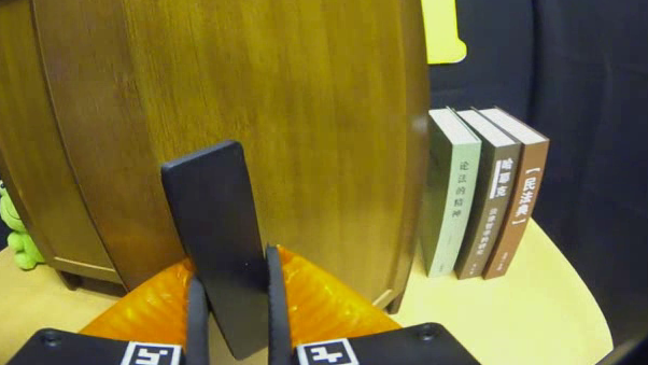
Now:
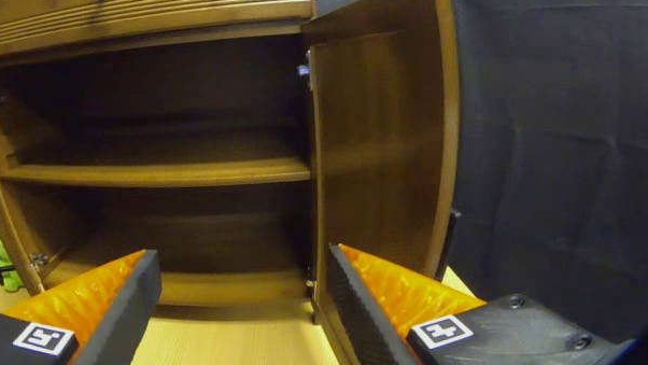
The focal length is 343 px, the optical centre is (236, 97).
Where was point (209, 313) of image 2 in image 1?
hidden
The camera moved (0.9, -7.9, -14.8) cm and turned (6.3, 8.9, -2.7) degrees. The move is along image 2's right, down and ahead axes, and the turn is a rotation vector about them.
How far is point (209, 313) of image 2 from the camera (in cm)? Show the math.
In image 1: hidden, so can't triangulate
Depth by eye ≈ 58.9 cm
